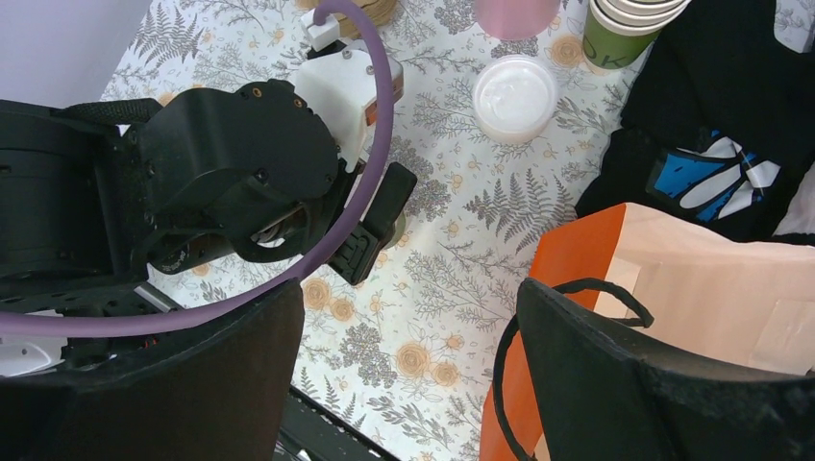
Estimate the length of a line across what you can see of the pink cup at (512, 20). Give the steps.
Physical size ≈ 8.9 cm
Opposite edges: (477, 20), (552, 20)
Size in pixels = 552 − 477 = 75 px
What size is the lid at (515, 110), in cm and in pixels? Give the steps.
Physical size ≈ 9.8 cm
Opposite edges: (515, 55), (515, 143)
Size in pixels = 143 − 55 = 88 px
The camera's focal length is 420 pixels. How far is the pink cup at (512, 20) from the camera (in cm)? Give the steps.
Distance from the camera = focal length × physical size ÷ size in pixels = 420 × 8.9 ÷ 75 = 49.8 cm
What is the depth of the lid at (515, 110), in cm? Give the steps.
Distance from the camera = focal length × physical size ÷ size in pixels = 420 × 9.8 ÷ 88 = 46.8 cm
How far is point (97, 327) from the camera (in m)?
0.157
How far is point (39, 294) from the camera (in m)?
0.162
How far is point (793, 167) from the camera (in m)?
0.392
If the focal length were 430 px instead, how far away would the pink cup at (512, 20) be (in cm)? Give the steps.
Distance from the camera = focal length × physical size ÷ size in pixels = 430 × 8.9 ÷ 75 = 51.0 cm
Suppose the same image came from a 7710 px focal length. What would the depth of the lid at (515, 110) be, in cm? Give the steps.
Distance from the camera = focal length × physical size ÷ size in pixels = 7710 × 9.8 ÷ 88 = 858.6 cm
